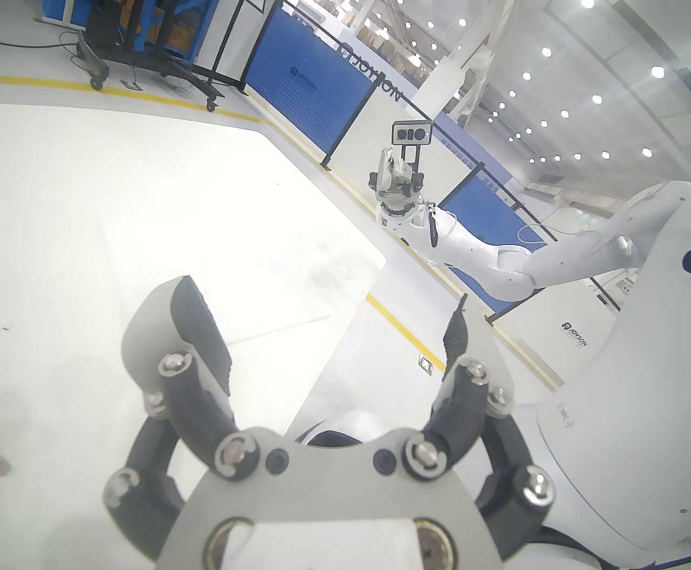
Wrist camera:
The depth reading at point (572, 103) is 4.48 m.
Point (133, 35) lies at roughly 1.70 m from the camera.
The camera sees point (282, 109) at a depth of 3.18 m.
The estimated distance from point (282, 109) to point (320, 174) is 0.99 m.
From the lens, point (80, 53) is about 1.53 m away.
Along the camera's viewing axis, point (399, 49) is 5.39 m out.
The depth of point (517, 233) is 2.77 m.
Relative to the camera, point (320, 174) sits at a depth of 3.16 m.
